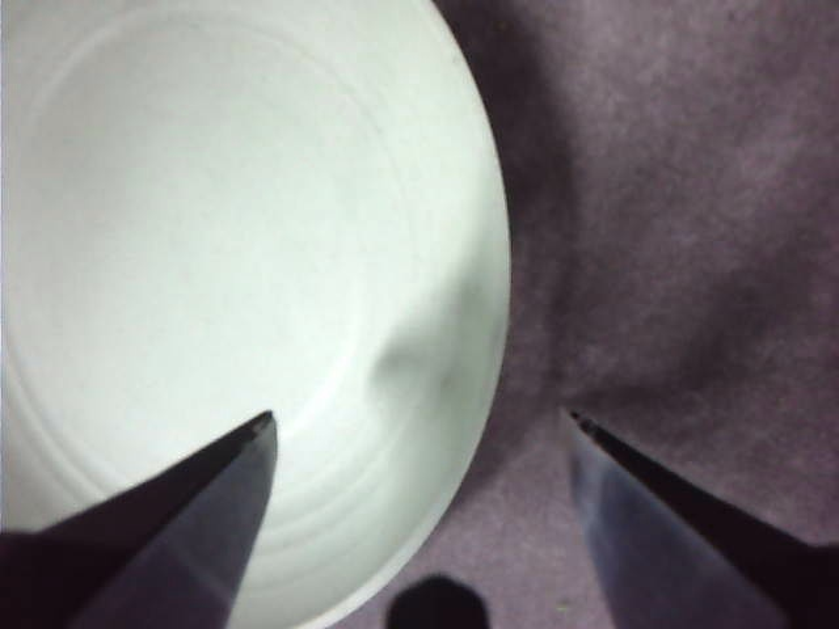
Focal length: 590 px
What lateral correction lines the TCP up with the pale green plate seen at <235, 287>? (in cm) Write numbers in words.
five centimetres to the left
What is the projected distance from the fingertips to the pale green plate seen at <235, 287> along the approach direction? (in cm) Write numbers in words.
four centimetres
